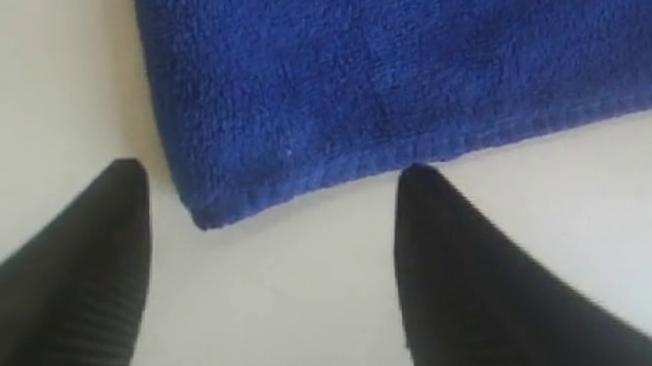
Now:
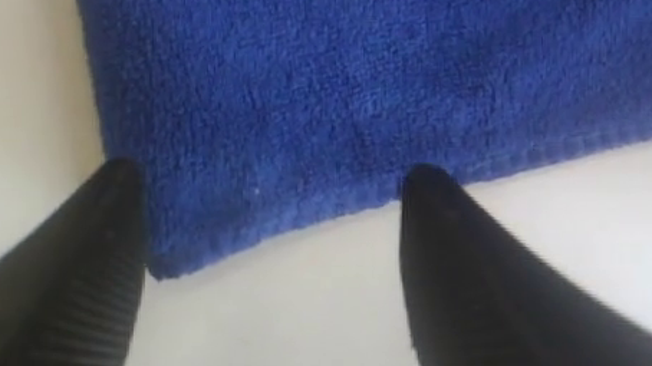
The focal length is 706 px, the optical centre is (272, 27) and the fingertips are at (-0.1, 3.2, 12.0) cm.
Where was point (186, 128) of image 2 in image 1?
[228, 96]
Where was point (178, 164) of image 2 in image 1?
[221, 127]
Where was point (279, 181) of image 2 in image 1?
[308, 144]
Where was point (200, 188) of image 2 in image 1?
[239, 149]
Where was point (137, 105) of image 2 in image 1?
[185, 75]
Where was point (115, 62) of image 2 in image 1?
[166, 37]
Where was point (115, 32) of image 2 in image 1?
[166, 10]
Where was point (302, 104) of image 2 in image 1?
[328, 76]
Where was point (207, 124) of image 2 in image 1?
[245, 92]
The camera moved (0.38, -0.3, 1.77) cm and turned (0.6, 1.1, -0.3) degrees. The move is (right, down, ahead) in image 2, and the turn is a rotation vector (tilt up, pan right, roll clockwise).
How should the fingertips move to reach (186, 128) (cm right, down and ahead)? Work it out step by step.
Match in image 1: (228, 96)
Lens distortion: small
Without the rotation = (228, 96) rotated by (-0.6, -1.1, 0.3) degrees = (214, 103)
Disparity in x = 214 - 186 = 28 px
Pixels from centre = 214 - 272 = -58 px
Depth = (focal length × move right - pixels from centre × move ahead) / disparity = (706 × 0.38 - (-58) × 1.77) / 28 = (268.28 - (-102.66)) / 28 = 370.94 / 28 = 13.2 cm
Right of the camera = (x - centre x) × depth / focal length = (186 - 272) × 13.2 / 706 = -1.6 cm
Down from the camera = (y - centre y) × depth / focal length = (128 - 27) × 13.2 / 706 = 1.9 cm
Offset = (right, down, depth) - fingertips = (-1.6, 1.9, 13.2) - (-0.1, 3.2, 12.0) = (-1.5, -1.3, 1.2) cm
Between the fingers? no
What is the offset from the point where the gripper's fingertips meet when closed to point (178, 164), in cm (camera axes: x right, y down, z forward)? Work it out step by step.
Match in image 1: (221, 127)
Lens distortion: small
Without the rotation = (221, 127) rotated by (-0.6, -1.1, 0.3) degrees = (207, 134)
Disparity in y = 134 - 164 = -30 px
Pixels from centre = 134 - 27 = 107 px
Depth = (focal length × move down - pixels from centre × move ahead) / disparity = (706 × (-0.3) - 107 × 1.77) / (-30) = (-211.8 - 189.39) / (-30) = -401.19 / (-30) = 13.4 cm
Right of the camera = (x - centre x) × depth / focal length = (178 - 272) × 13.4 / 706 = -1.8 cm
Down from the camera = (y - centre y) × depth / focal length = (164 - 27) × 13.4 / 706 = 2.6 cm
Offset = (right, down, depth) - fingertips = (-1.8, 2.6, 13.4) - (-0.1, 3.2, 12.0) = (-1.7, -0.6, 1.4) cm
Between the fingers? no
